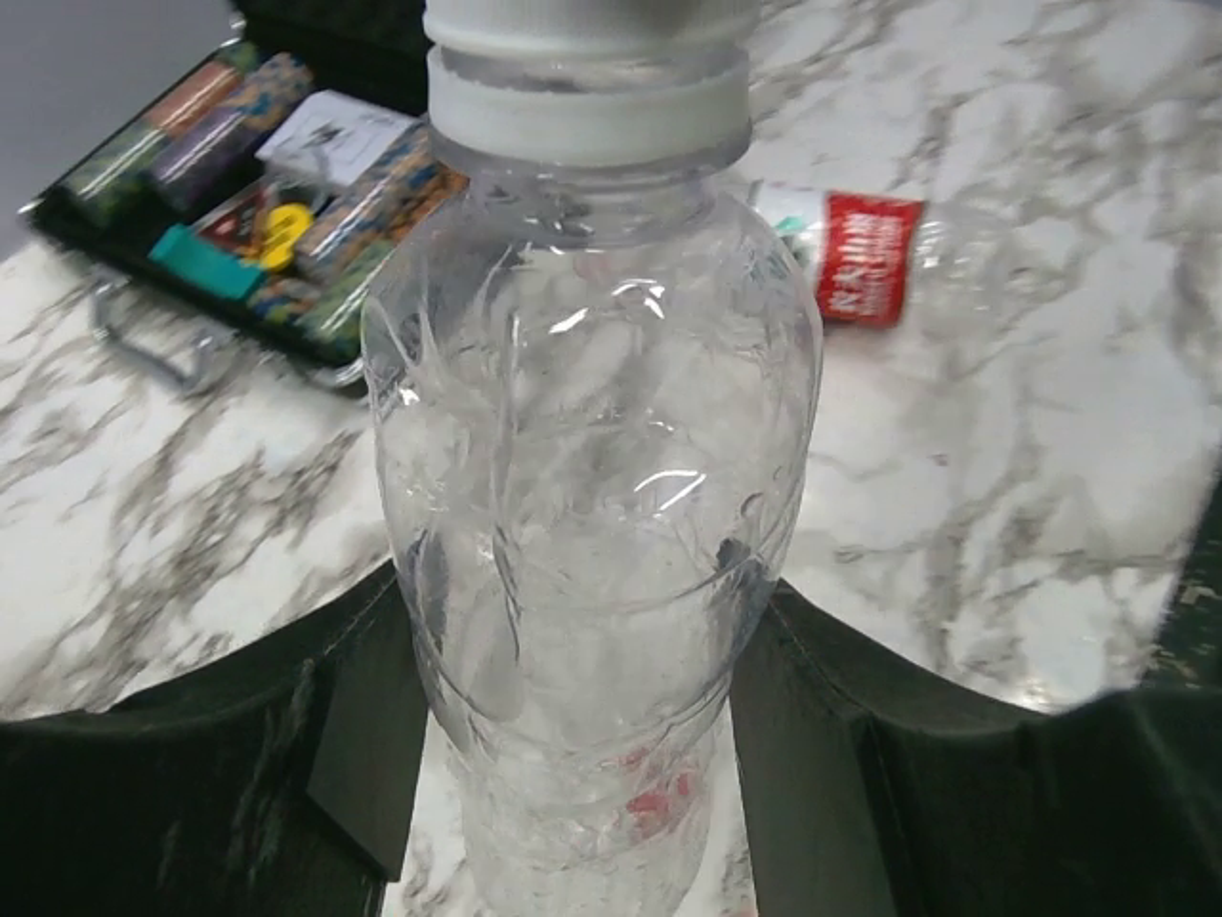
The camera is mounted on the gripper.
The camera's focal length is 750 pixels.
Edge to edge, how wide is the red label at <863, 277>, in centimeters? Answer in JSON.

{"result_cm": 3.8}

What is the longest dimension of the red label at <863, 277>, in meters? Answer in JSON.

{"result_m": 0.062}

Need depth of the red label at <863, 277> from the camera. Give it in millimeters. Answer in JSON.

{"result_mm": 361}

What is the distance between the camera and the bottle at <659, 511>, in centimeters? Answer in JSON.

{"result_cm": 8.2}

